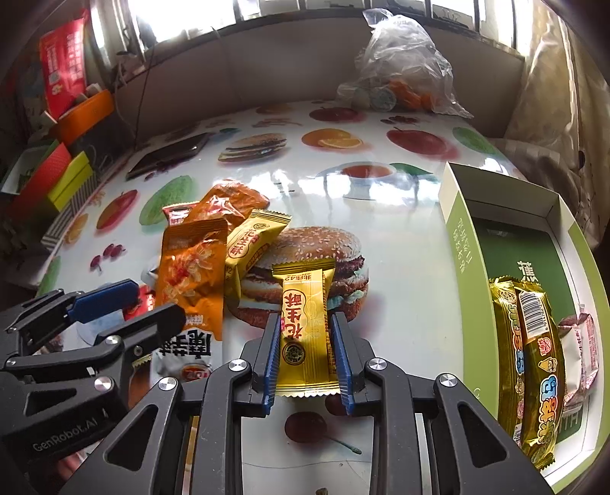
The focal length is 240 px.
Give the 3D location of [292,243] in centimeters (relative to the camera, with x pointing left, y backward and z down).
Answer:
(0.9, -17.1, -1.1)

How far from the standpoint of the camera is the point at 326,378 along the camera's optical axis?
9.6cm

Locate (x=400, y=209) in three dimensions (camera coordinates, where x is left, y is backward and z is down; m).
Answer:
(-0.079, -0.179, -0.040)

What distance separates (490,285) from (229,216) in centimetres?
19.5

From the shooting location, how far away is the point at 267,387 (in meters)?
0.07

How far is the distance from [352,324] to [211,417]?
94mm

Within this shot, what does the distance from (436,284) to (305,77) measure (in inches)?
19.34

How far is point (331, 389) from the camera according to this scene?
0.299 feet

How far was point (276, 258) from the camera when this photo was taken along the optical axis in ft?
0.54

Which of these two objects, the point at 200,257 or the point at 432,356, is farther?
the point at 200,257

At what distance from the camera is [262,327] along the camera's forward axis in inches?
5.28

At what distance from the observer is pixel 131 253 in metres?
0.19

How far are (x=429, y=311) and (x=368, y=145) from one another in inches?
8.38

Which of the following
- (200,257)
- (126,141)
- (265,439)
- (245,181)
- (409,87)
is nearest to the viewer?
(265,439)

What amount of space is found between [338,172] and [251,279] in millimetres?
137

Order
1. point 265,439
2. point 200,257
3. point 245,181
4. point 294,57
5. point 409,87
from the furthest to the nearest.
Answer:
point 294,57 > point 409,87 > point 245,181 > point 200,257 > point 265,439

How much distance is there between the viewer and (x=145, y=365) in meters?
0.12

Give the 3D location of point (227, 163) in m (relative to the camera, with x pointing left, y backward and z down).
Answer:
(0.097, -0.268, -0.122)

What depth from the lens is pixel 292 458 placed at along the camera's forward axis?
87mm

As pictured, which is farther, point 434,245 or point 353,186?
point 353,186

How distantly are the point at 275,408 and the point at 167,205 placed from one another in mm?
238

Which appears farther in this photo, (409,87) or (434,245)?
(409,87)

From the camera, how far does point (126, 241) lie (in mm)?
208
